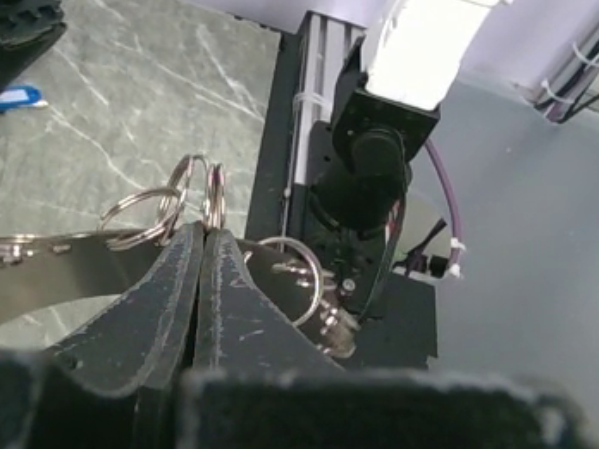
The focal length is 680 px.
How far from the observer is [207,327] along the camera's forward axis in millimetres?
91

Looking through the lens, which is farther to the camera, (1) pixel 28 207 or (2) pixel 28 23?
(1) pixel 28 207

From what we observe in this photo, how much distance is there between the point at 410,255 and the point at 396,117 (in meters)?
0.153

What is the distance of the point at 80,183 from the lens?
0.502m

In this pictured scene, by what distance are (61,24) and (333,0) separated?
1.169 feet

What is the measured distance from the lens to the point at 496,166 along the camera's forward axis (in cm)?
69.9

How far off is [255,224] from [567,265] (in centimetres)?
29.5

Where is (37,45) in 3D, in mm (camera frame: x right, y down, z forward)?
(-196, -133, 478)

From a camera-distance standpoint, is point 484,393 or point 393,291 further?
point 393,291

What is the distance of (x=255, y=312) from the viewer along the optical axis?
0.098 m

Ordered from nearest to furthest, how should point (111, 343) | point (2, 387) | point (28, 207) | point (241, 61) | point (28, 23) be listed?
point (2, 387)
point (111, 343)
point (28, 23)
point (28, 207)
point (241, 61)

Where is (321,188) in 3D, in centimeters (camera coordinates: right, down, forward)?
(1.7, -3.0, 54.8)

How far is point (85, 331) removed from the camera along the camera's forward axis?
89 millimetres

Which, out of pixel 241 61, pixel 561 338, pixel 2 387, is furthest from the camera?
pixel 241 61

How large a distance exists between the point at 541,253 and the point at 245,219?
281 mm

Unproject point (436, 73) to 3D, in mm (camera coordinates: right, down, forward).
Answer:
(87, -98, 436)

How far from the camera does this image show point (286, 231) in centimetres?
54.7

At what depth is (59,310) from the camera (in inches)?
17.19

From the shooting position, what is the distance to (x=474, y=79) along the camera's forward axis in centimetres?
78.6

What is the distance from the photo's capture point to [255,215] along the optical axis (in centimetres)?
54.7

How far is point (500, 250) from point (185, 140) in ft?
0.965

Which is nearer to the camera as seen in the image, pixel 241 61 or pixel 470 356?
pixel 470 356

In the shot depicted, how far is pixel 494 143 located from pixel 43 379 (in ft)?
2.380
